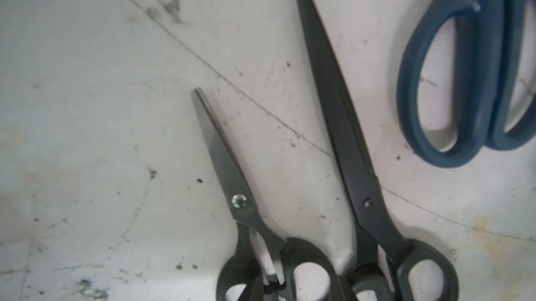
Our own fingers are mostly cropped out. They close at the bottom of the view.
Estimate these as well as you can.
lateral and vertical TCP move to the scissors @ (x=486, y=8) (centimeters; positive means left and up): -5.9, 10.0
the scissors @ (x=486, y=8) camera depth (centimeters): 6.6
